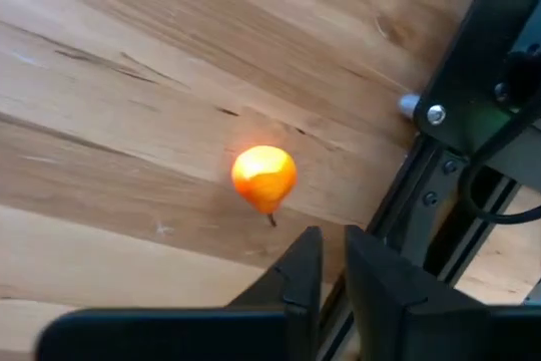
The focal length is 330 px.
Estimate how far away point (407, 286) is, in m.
0.07
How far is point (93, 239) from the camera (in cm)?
16.5
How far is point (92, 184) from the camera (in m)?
0.15
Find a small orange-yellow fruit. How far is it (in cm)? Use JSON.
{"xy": [264, 171], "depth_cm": 15.1}
